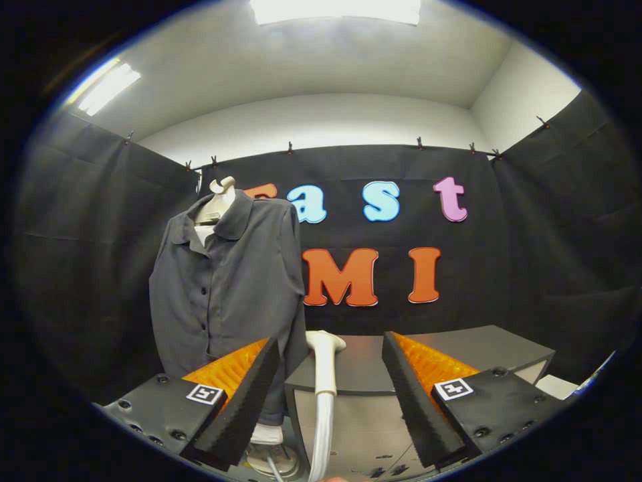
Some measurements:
straight-line distance the grey table at <479, 347> to the dark shirt at <228, 288> ... 24.8 inches
the grey table at <479, 347> z-depth ... 14.6 inches
viewer distance to the dark shirt at <228, 288> ... 17.7 inches
more distant: the surface at <167, 225> or the surface at <346, 223> ... The surface at <346, 223>
